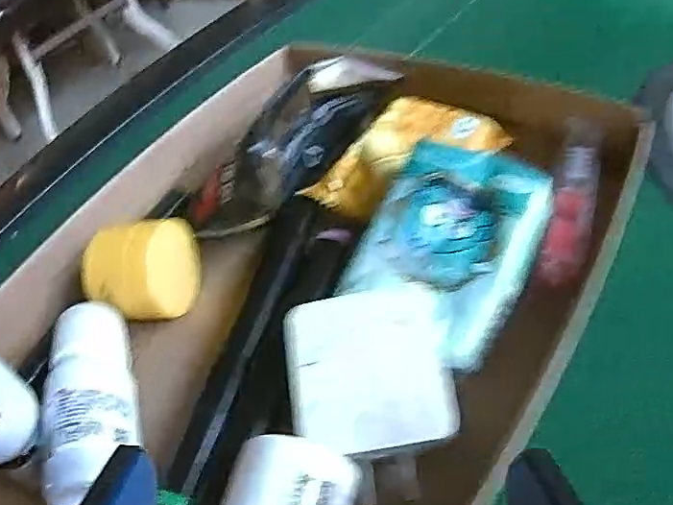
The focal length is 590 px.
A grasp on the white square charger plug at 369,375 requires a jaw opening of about 2 in.
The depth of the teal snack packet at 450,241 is 8 in.
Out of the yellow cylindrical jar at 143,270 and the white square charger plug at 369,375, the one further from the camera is the yellow cylindrical jar.
